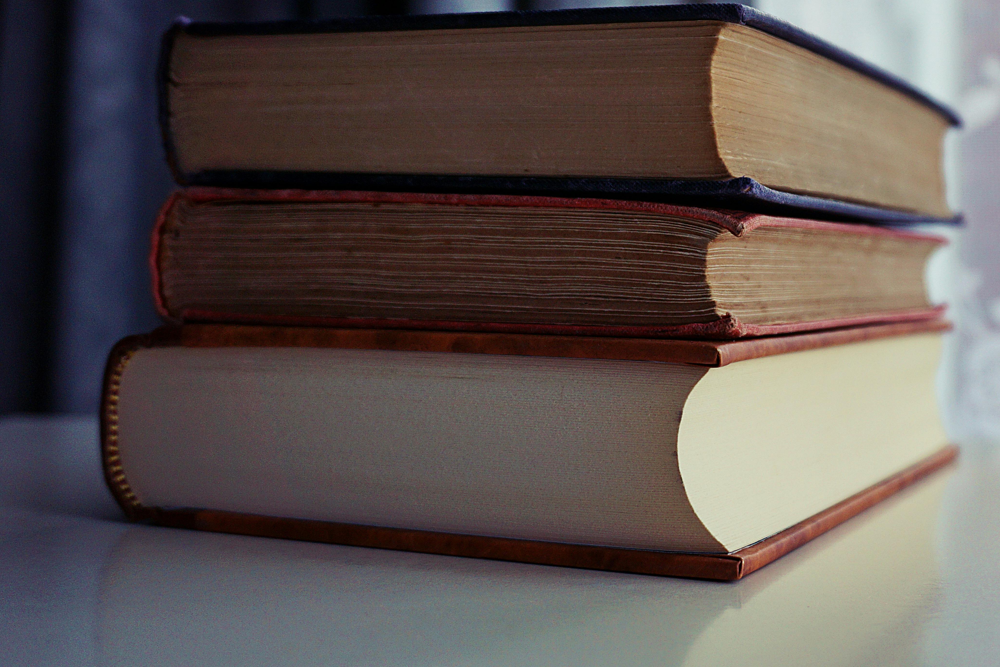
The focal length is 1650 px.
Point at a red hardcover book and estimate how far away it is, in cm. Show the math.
Pixel: (524, 263)
Edge pixels: (157, 250), (922, 275)
Span in pixels = √((922 − 157)² + (275 − 250)²) = 765 px
Actual span ≈ 18.4 cm
Depth = focal length × actual span ÷ span in pixels = 1650 × 18.4 ÷ 765 = 39.7 cm
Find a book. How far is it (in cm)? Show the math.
Pixel: (524, 439)
Edge pixels: (101, 433), (953, 452)
Span in pixels = √((953 − 101)² + (452 − 433)²) = 852 px
Actual span ≈ 20.2 cm
Depth = focal length × actual span ÷ span in pixels = 1650 × 20.2 ÷ 852 = 39.1 cm
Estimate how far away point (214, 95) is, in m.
0.417
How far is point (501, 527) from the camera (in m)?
0.379
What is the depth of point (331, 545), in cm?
39.3
